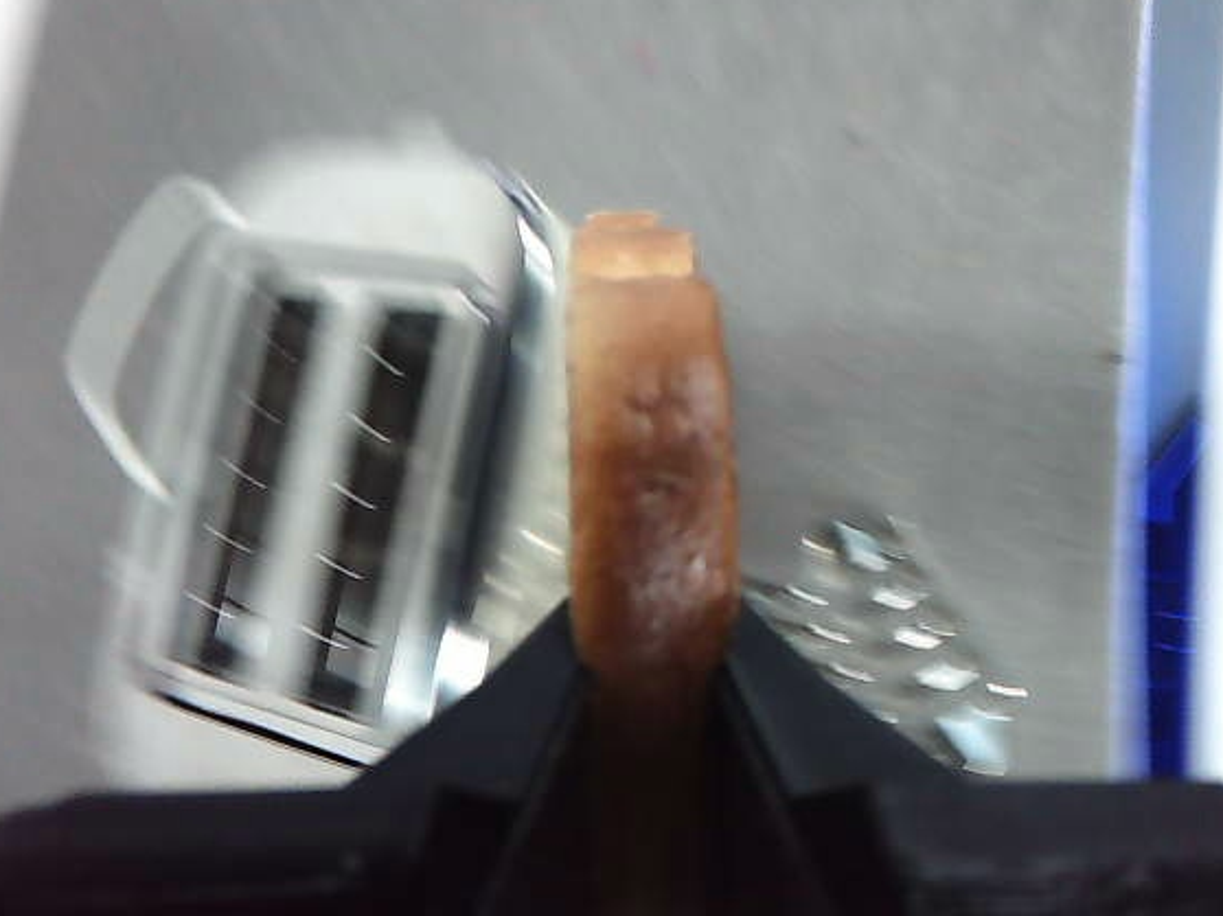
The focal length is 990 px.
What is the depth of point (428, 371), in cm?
34.4
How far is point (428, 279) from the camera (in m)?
0.354
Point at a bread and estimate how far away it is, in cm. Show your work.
Pixel: (652, 559)
Opposite edges: (570, 562), (734, 561)
Size in the image = sqrt((734 - 570)^2 + (562 - 561)^2) = 164 px
True size: about 1.6 cm
Distance = focal length * true size / size in the image = 990 * 1.6 / 164 = 9.7 cm
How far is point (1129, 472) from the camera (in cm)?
42.6
